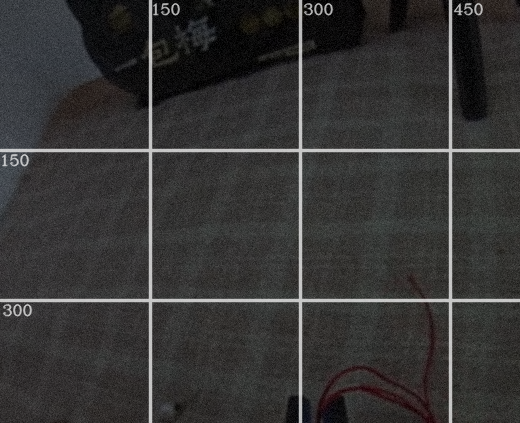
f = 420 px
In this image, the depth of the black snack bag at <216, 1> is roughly 30.7 cm.
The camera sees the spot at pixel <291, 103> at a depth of 28.5 cm.
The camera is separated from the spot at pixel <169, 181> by 28.9 cm.
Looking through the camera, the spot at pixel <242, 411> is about 15.8 cm away.
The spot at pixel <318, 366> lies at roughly 15.7 cm from the camera.
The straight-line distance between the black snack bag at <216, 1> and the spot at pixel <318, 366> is 28.4 cm.
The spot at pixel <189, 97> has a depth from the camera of 36.6 cm.
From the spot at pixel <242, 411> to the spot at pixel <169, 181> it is 17.6 cm.
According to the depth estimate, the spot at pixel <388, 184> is 20.1 cm from the camera.
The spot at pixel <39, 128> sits 50.0 cm from the camera.
